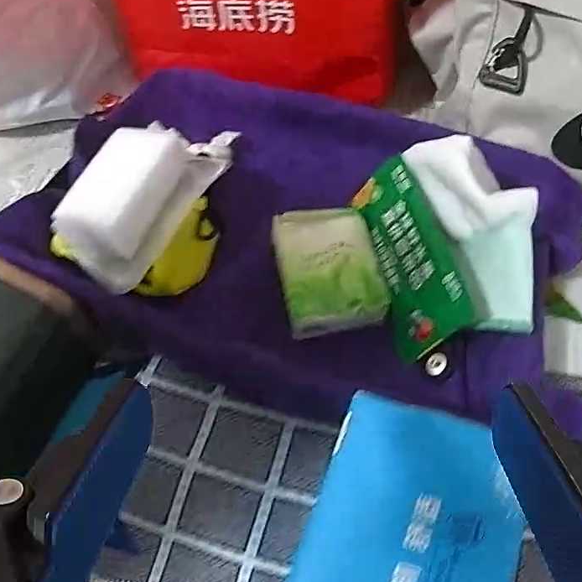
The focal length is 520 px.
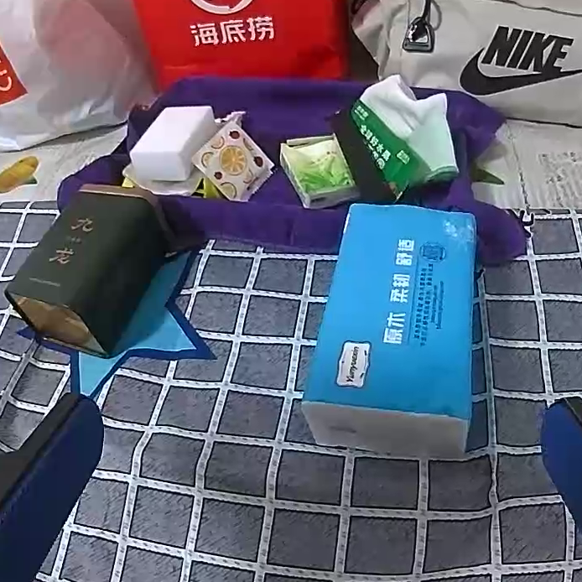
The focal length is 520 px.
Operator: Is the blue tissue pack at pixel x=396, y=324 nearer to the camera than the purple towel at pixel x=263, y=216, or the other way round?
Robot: The blue tissue pack.
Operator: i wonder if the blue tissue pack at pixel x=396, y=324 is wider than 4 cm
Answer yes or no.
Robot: Yes.
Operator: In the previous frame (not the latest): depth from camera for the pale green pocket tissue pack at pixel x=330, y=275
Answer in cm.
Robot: 28.8 cm.
